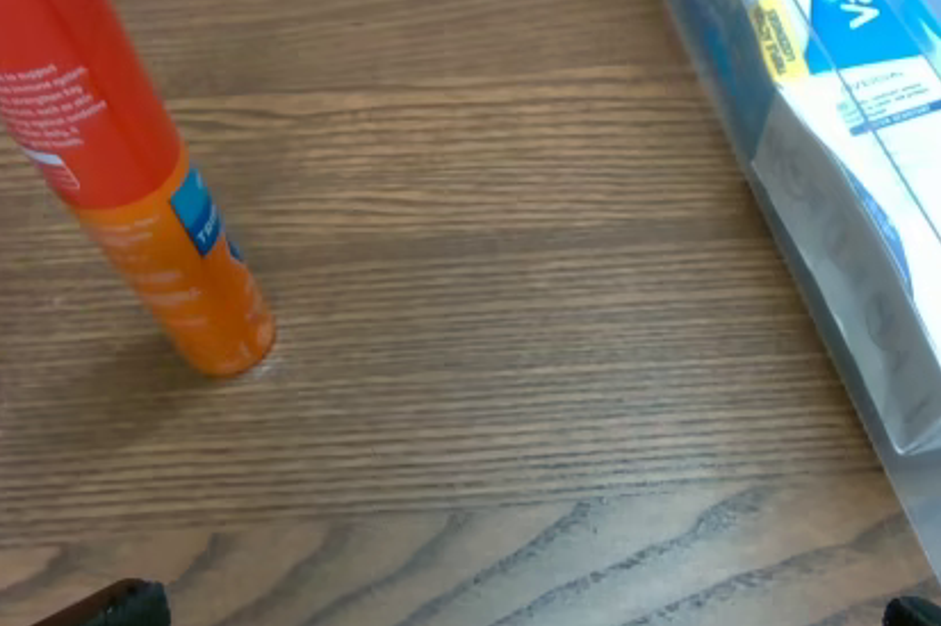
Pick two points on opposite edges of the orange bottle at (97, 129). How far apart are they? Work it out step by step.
Real span ~ 2.6 cm
Edge pixels: (44, 171), (151, 89)
Apparent span = sqrt((151 - 44)**2 + (171 - 89)**2) = 135 px
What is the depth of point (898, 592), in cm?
18.6
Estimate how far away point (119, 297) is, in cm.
22.5
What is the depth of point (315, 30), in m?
0.283
